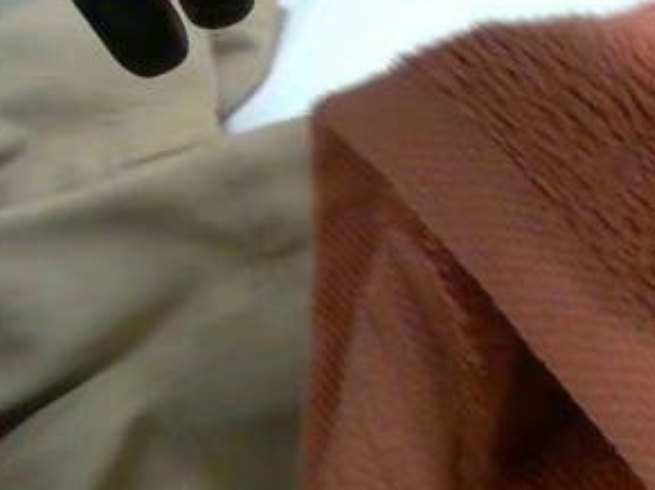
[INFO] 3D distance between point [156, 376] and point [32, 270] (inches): 1.8
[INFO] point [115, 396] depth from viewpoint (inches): 8.4
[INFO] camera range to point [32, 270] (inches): 9.2
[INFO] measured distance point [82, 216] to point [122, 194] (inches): 0.5
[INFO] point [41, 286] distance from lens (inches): 9.1
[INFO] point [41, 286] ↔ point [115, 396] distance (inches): 1.5
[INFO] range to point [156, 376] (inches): 8.4
